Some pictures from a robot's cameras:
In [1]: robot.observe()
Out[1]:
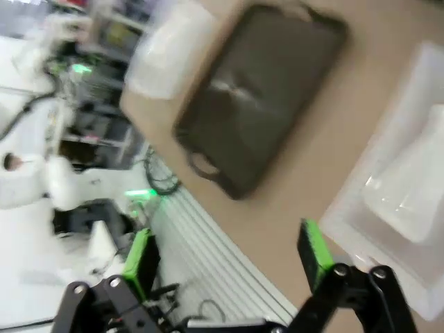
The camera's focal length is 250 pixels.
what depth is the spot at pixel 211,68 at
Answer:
56.0 centimeters
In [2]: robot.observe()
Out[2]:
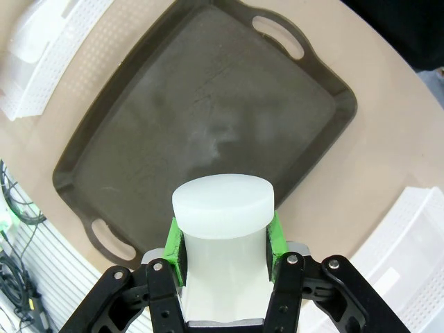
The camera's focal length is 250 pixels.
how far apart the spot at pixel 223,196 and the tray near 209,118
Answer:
21.9 centimeters
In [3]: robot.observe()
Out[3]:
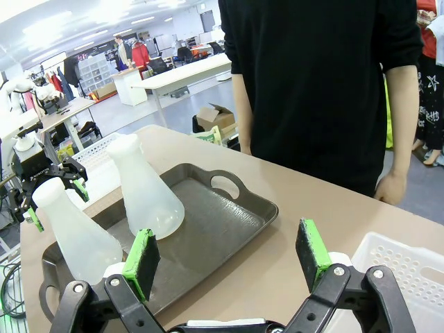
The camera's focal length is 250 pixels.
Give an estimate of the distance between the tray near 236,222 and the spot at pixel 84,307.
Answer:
34.0 centimeters
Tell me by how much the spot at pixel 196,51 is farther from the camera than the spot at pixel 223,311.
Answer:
546.9 centimeters
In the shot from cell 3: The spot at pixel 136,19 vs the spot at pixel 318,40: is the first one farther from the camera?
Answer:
Yes
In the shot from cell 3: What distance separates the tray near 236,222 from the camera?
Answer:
40.6 centimeters
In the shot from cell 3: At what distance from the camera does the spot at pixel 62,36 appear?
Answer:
427.1 centimeters
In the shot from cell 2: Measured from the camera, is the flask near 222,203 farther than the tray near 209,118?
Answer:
No
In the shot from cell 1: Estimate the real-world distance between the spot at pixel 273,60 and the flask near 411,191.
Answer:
34.4 centimeters
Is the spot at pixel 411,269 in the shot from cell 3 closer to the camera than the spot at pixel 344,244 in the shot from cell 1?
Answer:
Yes
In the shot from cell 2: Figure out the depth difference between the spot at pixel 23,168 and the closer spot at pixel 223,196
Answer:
24.7 centimeters
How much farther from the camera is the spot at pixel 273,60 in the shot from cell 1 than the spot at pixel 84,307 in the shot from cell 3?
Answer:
38.1 centimeters
